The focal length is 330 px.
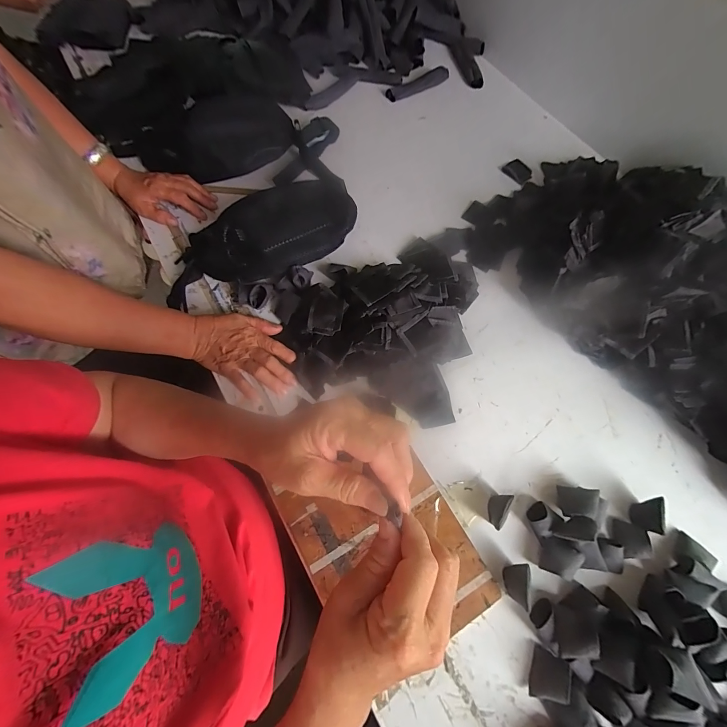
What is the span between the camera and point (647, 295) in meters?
0.451

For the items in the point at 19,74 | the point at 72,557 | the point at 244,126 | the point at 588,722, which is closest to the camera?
the point at 72,557

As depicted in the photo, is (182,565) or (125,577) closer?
(125,577)

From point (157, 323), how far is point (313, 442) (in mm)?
323

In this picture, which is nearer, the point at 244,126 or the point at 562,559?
the point at 562,559

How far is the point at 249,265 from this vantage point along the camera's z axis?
0.533 m

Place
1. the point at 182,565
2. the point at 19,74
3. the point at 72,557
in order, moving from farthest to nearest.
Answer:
the point at 19,74 → the point at 182,565 → the point at 72,557

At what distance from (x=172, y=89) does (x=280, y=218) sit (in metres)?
0.495

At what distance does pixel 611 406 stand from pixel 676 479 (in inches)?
4.67

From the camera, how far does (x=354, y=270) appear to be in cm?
53.9

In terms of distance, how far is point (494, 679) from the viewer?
1.176 feet

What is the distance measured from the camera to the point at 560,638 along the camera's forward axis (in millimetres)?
355

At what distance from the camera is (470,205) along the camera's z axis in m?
0.619

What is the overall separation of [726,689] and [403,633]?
1.572 feet

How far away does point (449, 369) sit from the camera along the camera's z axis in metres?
0.487

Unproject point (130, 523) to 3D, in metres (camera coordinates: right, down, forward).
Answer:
(-0.172, 0.118, 0.244)

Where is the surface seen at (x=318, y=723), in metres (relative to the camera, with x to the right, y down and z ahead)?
(-0.026, 0.204, 0.187)

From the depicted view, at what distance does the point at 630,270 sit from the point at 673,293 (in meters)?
0.059

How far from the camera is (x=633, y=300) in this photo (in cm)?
45.9

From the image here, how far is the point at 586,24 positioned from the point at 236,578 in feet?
4.433

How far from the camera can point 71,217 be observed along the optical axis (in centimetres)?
41.1

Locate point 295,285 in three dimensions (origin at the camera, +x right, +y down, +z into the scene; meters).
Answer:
(-0.104, -0.120, 0.506)

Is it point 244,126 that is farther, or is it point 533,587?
point 244,126
